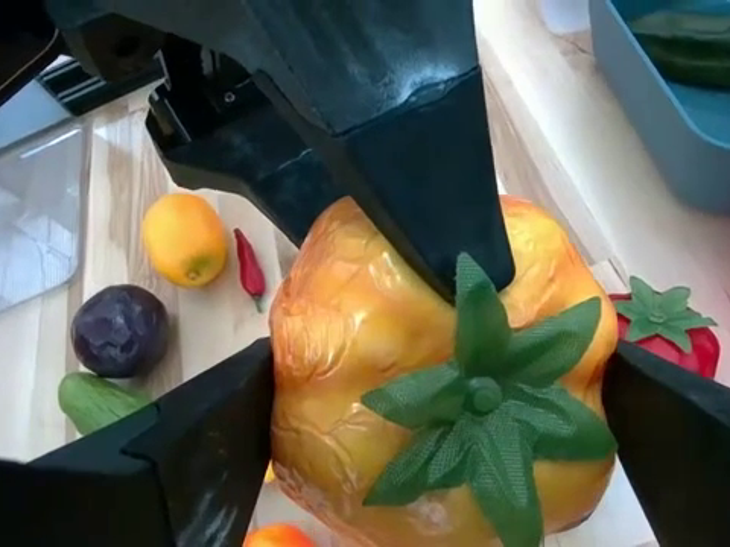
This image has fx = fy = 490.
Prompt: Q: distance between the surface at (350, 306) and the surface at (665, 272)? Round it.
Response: About 27 cm, straight-line.

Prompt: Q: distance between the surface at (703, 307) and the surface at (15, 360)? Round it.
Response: About 51 cm, straight-line.

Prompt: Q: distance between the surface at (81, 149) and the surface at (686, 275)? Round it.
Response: About 56 cm, straight-line.

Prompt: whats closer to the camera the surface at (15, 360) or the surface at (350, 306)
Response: Closer: the surface at (350, 306)

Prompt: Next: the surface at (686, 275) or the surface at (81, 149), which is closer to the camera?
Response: It looks like the surface at (686, 275) is nearer.

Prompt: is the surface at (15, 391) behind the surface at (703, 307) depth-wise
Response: yes

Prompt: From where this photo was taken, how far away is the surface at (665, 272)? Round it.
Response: Looks like 29 cm.

